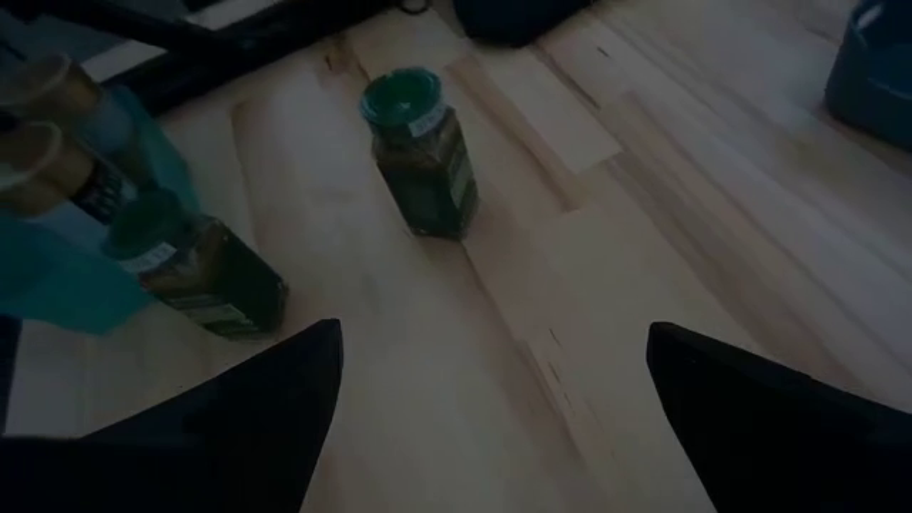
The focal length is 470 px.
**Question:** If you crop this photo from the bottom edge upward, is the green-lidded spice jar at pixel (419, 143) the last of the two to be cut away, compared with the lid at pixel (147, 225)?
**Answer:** yes

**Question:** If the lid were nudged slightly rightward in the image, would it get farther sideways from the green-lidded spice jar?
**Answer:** no

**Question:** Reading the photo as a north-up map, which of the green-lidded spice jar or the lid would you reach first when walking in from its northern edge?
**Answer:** the green-lidded spice jar

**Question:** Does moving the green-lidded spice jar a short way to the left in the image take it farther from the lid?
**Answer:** no

